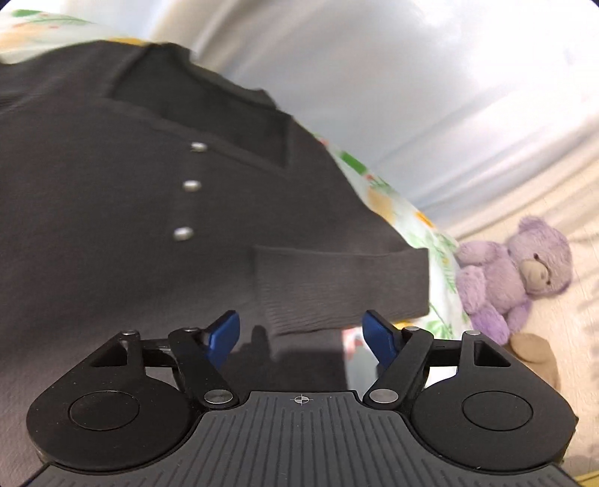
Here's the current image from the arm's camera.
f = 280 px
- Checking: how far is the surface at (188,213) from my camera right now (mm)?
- roughly 216 mm
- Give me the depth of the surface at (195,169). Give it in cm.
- roughly 23.7 cm
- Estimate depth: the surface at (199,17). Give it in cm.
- roughly 22.8 cm
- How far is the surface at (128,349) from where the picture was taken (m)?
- roughly 0.075 m
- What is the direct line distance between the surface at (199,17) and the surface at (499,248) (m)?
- roughly 0.794 m
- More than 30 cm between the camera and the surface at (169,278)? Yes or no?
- no
